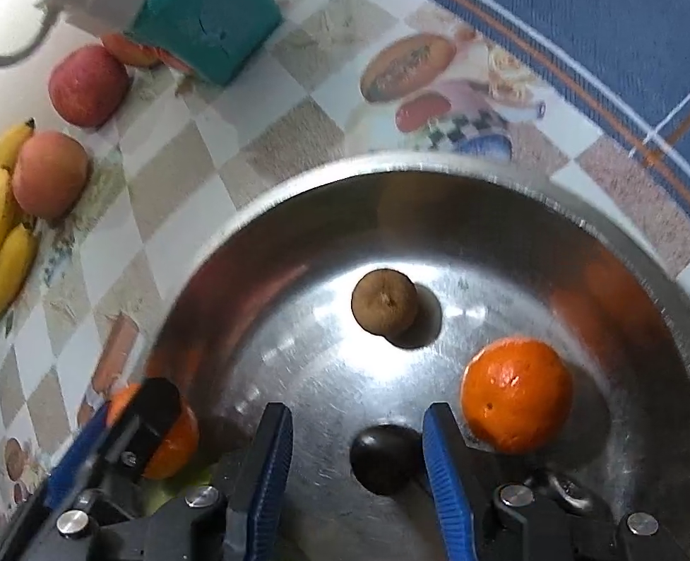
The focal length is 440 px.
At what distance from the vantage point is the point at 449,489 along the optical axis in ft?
0.28

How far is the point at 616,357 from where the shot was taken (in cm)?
12.0

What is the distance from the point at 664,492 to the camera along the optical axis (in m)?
0.10

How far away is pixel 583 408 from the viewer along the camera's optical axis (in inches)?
5.03

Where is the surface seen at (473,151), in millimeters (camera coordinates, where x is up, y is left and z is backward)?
(54, -53, -169)

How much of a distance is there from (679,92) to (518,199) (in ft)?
0.35

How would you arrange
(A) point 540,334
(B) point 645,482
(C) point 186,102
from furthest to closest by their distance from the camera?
1. (C) point 186,102
2. (A) point 540,334
3. (B) point 645,482

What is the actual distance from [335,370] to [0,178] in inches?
13.59

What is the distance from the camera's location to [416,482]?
0.486 feet

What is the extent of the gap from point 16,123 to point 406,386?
1.463 feet

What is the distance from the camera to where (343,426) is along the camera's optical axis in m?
0.17

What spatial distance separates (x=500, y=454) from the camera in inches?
5.41

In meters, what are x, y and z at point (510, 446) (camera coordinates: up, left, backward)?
(-0.049, -0.049, -0.114)

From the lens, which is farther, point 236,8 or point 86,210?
point 86,210

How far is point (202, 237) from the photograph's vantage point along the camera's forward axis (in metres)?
0.22

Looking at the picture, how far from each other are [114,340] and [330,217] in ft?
0.55

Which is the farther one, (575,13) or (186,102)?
(186,102)
